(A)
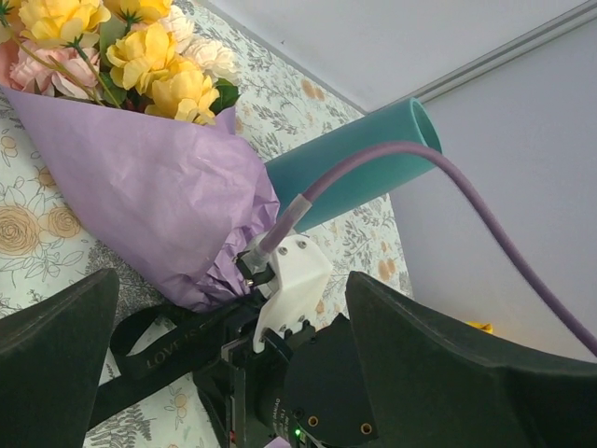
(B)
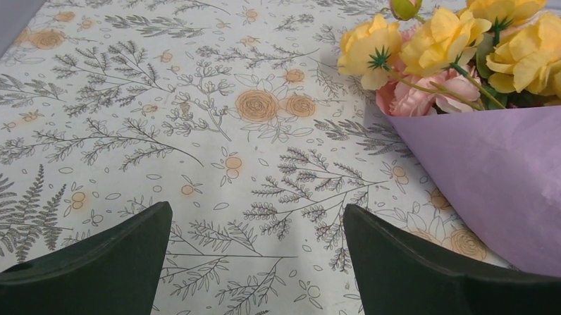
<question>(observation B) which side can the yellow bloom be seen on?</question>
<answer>Right.</answer>
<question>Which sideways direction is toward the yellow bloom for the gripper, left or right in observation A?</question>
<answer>Left.</answer>
